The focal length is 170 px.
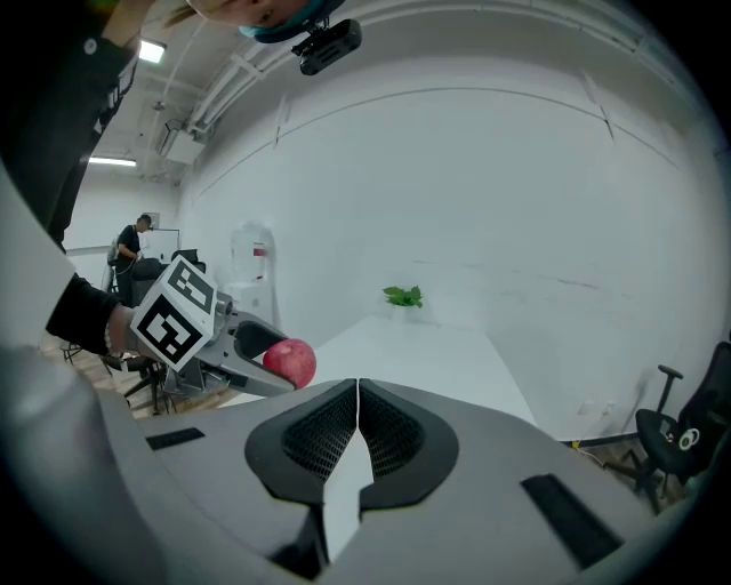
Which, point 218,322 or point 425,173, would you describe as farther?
point 425,173

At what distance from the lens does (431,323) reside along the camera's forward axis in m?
0.837

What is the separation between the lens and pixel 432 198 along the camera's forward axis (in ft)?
2.468

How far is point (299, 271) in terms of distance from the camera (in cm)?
113.8

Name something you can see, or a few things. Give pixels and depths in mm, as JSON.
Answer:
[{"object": "apple", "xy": [290, 362], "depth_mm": 193}]

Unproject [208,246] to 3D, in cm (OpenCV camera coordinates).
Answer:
(-209.6, -61.7, 178.7)

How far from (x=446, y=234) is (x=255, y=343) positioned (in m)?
0.835

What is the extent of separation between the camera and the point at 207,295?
5.78 inches

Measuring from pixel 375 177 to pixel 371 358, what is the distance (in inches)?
35.42

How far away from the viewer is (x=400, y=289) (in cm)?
83.5

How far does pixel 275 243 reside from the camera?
47.53 inches

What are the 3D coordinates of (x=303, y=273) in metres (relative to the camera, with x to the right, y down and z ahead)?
(-0.425, -0.128, 1.128)

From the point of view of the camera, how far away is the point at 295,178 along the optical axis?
1063 mm

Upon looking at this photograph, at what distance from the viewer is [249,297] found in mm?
1113

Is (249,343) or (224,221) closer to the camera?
(249,343)

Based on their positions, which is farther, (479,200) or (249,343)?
(479,200)

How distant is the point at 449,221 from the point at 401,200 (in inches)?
10.34

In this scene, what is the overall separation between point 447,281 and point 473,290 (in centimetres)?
13.2
